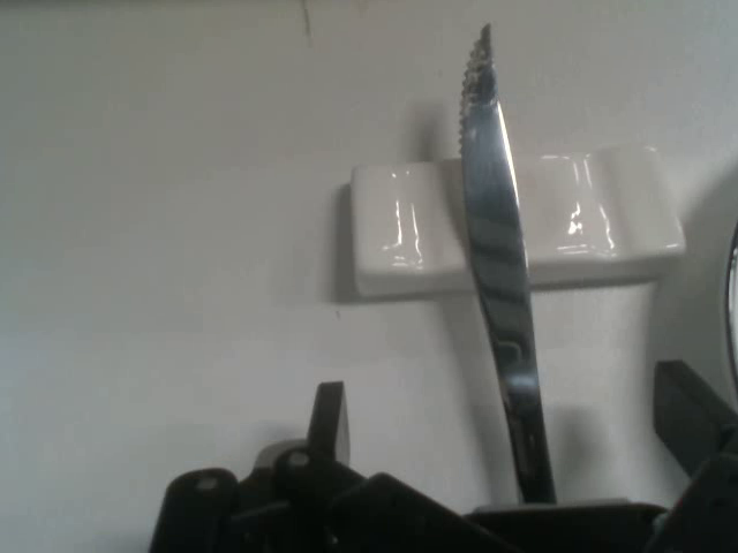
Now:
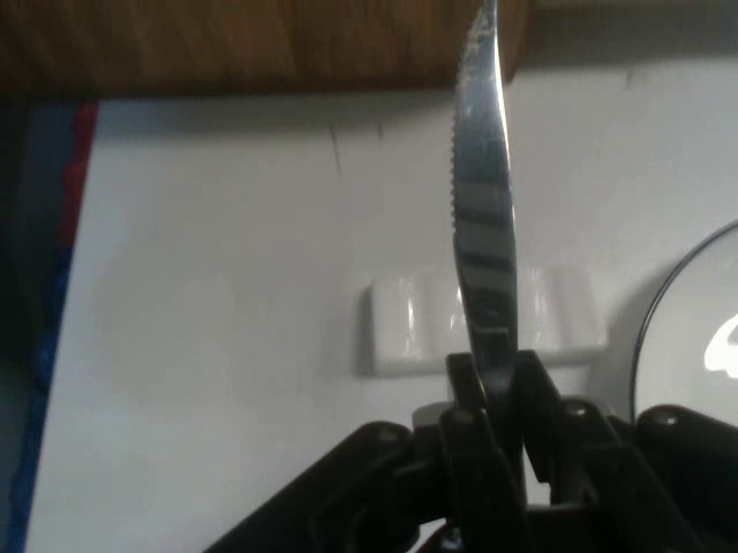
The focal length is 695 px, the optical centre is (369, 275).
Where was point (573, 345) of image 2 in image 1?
[635, 253]
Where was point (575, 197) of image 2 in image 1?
[631, 61]
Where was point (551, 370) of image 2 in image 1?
[601, 291]
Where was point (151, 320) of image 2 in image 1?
[49, 226]
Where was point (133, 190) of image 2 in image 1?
[28, 54]
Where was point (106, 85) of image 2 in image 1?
out of view
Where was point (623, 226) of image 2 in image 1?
[695, 99]
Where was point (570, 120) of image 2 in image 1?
out of view
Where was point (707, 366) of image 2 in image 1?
out of view
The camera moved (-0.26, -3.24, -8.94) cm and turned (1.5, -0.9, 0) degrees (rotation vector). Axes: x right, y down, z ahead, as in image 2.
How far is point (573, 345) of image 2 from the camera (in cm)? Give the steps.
In image 1: (635, 253)
Lens distortion: small
With the camera's turn undone = (635, 253) rotated by (-1.5, 0.9, 0) degrees = (647, 271)
Parallax in x = 647 - 573 = 74 px
Pixels from centre = 647 - 369 = 278 px
Depth = (focal length * move right - pixels from centre * move ahead) / parallax = (695 * (-0.26) - 278 * (-8.94)) / 74 = (-180.7 - (-2485.32)) / 74 = 2304.62 / 74 = 31.1 cm
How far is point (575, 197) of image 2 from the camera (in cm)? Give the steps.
In image 1: (631, 61)
Lens distortion: small
With the camera's turn undone = (631, 61) rotated by (-1.5, 0.9, 0) degrees = (641, 80)
Parallax in y = 80 - 197 = -117 px
Pixels from centre = 80 - 275 = -195 px
Depth = (focal length * move down - pixels from centre * move ahead) / parallax = (695 * (-3.24) - (-195) * (-8.94)) / (-117) = (-2251.8 - 1743.3) / (-117) = -3995.1 / (-117) = 34.1 cm
